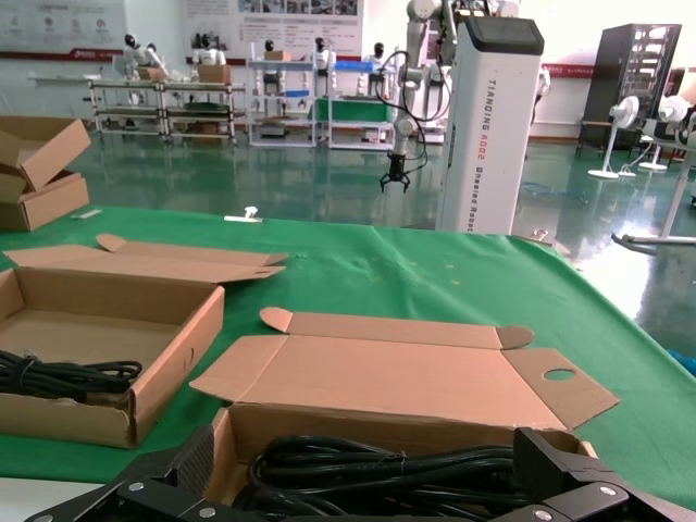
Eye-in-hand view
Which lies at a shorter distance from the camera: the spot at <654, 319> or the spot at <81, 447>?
spot at <81, 447>

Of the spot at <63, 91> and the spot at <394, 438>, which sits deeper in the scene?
spot at <63, 91>

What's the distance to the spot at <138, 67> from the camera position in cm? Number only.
465

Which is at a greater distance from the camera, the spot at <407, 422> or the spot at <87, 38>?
spot at <87, 38>

